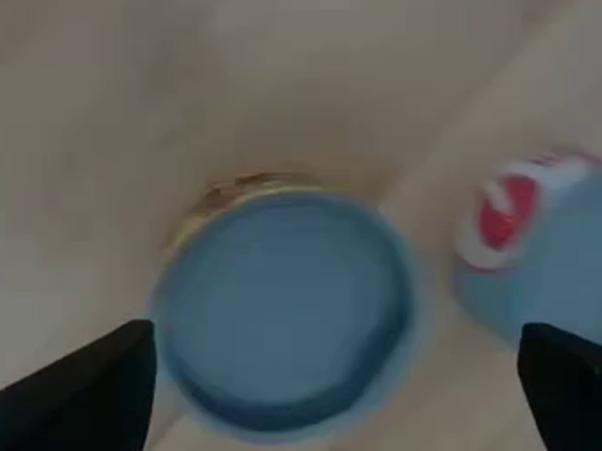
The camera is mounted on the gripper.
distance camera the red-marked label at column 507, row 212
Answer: About 15.9 cm.
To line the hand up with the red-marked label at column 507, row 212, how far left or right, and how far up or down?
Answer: 4.8 cm to the right, 1.1 cm up.
